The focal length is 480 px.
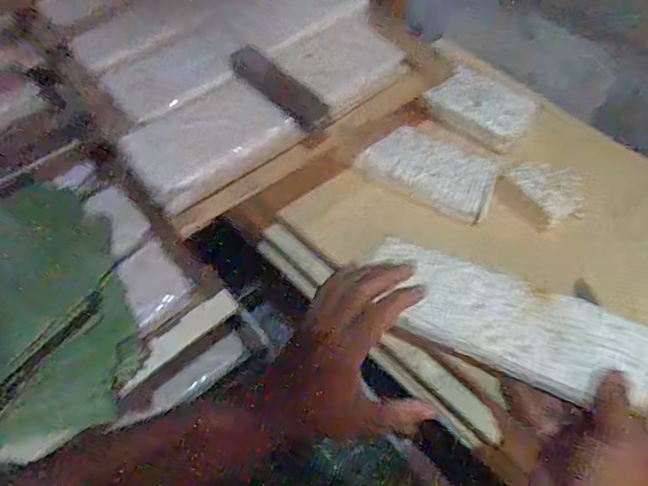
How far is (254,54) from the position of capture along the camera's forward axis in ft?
1.580

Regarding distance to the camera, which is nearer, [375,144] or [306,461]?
[306,461]

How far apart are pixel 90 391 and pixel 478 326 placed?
39.4 cm

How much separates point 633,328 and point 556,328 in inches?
2.29

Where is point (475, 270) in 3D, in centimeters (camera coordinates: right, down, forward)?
(15.1, 2.8, 47.7)

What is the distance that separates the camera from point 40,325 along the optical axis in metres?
0.439

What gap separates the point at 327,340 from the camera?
414mm

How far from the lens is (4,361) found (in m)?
0.416

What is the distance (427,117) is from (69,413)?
538mm

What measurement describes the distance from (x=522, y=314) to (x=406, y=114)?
0.312 metres

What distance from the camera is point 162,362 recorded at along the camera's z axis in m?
0.560

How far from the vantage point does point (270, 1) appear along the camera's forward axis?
24.26 inches

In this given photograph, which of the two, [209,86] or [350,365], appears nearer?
[350,365]

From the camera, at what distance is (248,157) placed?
1.537 feet

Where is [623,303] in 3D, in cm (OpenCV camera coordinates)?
(32.9, 6.6, 52.5)

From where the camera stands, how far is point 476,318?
448mm

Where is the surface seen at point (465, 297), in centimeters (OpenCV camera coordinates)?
(13.7, 5.2, 46.1)

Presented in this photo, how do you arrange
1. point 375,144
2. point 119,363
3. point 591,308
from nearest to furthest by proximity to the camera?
1. point 591,308
2. point 119,363
3. point 375,144

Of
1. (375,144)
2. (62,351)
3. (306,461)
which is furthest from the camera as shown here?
(375,144)

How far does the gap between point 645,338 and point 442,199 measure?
0.839 ft

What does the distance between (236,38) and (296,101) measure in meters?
0.116

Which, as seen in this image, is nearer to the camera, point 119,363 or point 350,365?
point 350,365

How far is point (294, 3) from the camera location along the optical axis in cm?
61.7
